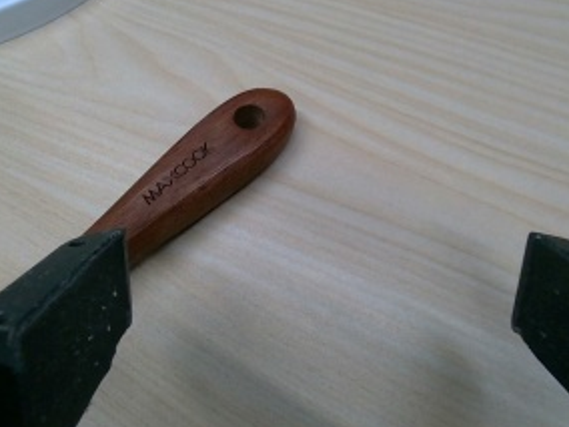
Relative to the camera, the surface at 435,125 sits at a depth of 148 mm.
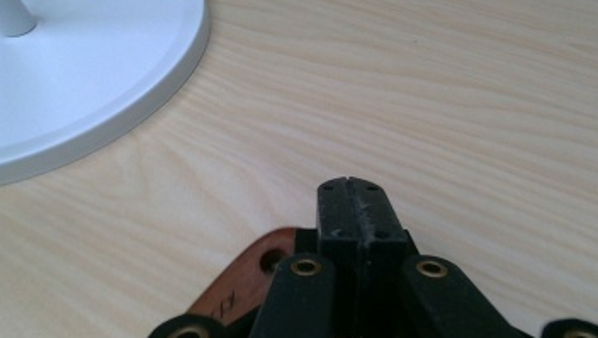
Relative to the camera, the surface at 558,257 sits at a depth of 131 mm.
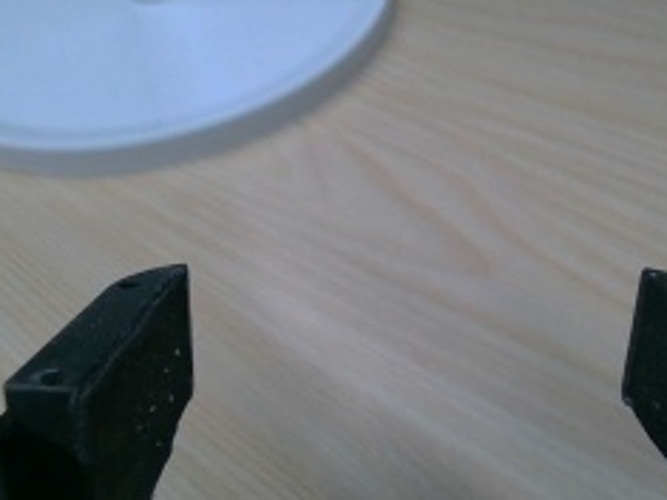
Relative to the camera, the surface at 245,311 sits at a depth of 169 mm.
